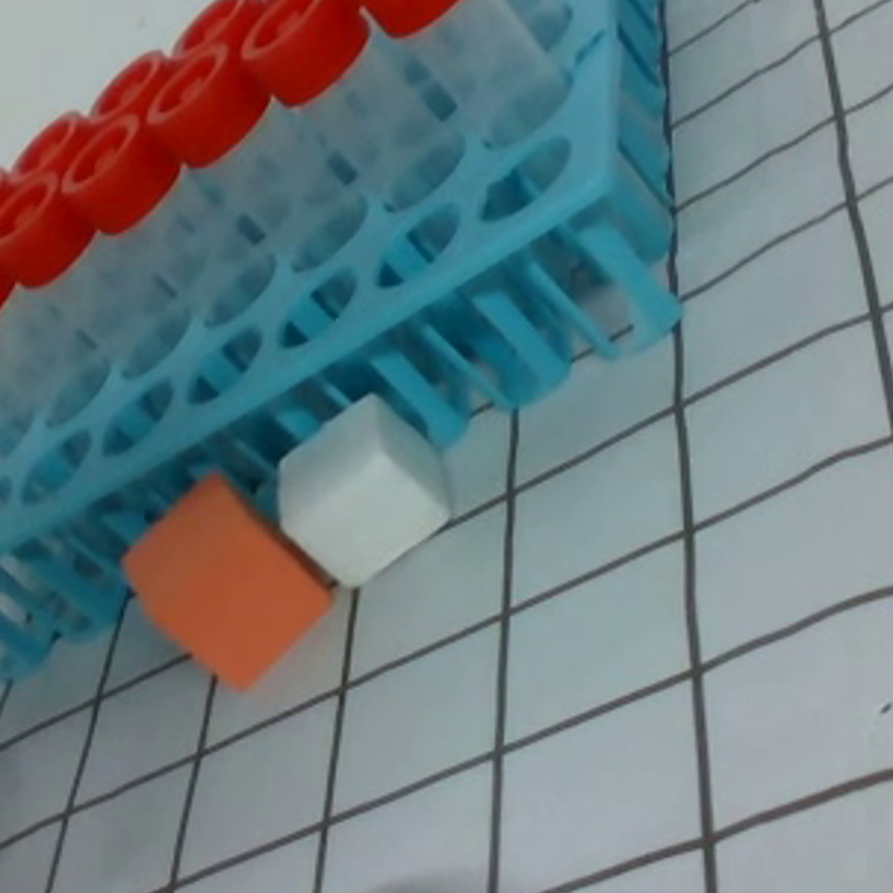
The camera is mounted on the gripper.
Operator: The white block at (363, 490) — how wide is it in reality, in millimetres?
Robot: 43 millimetres
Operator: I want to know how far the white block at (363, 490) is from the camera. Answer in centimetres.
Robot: 42.5 centimetres
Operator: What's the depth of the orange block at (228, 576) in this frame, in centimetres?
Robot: 43.2 centimetres
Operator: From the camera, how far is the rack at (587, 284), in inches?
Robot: 17.4 inches
